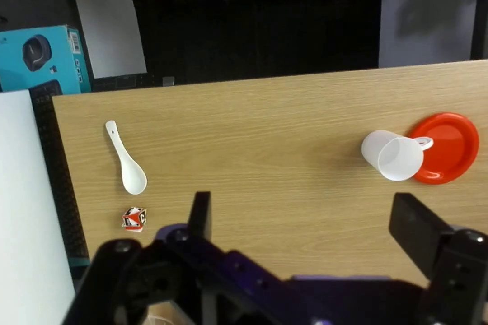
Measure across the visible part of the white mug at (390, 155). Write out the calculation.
Actual size ≈ 10.3 cm
Opposite edges: (361, 150), (422, 161)
Apparent size = √((422 − 361)² + (161 − 150)²) = 62 px
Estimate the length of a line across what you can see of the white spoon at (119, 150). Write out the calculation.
Actual size ≈ 14.4 cm
Opposite edges: (105, 122), (140, 193)
Apparent size = √((140 − 105)² + (193 − 122)²) = 79 px
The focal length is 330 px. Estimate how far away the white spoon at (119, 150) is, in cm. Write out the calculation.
Distance from the camera = focal length × actual size ÷ apparent size = 330 × 14.4 ÷ 79 = 60.2 cm
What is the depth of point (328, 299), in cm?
8.8
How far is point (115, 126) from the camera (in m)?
0.600
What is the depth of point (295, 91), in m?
0.589
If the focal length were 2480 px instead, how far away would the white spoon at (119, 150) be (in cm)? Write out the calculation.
Distance from the camera = focal length × actual size ÷ apparent size = 2480 × 14.4 ÷ 79 = 452.1 cm
